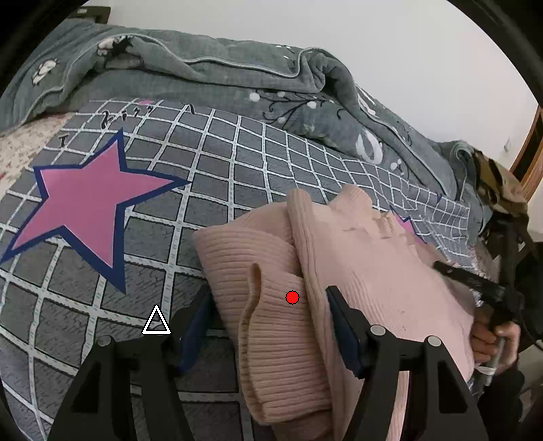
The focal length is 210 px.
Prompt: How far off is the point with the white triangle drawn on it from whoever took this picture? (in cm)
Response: 9.5 cm.

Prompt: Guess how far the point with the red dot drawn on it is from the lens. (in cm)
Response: 9.9 cm.

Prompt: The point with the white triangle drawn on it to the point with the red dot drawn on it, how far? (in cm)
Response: 7.4 cm.

